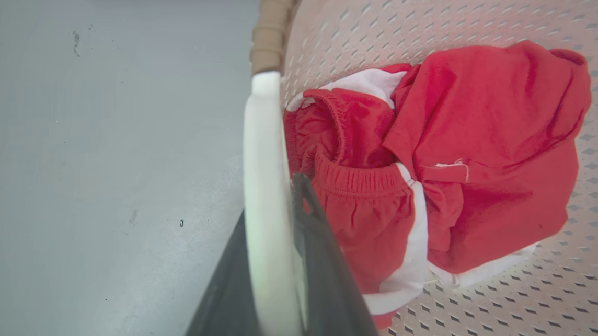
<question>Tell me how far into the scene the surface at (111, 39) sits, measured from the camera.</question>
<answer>I'd say 0.397 meters.</answer>
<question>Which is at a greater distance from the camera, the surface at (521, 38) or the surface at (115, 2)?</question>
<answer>The surface at (115, 2) lies farther out.</answer>
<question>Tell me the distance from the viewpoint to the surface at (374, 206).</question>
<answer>0.174 meters from the camera.</answer>
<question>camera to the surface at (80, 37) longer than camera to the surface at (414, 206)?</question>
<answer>yes</answer>
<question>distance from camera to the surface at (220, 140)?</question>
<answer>Estimated at 0.403 meters.</answer>
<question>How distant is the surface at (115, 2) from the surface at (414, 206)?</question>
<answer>Around 0.535 meters.</answer>
